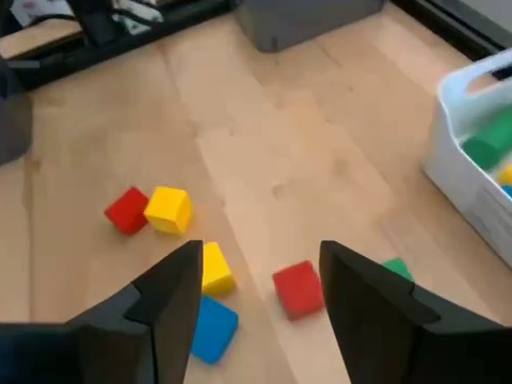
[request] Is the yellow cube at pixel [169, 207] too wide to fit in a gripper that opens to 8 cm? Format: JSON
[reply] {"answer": false}
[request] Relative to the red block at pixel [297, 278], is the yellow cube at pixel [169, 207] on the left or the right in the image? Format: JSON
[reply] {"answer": "left"}
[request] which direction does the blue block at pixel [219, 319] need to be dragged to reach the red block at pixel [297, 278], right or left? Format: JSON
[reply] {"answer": "right"}
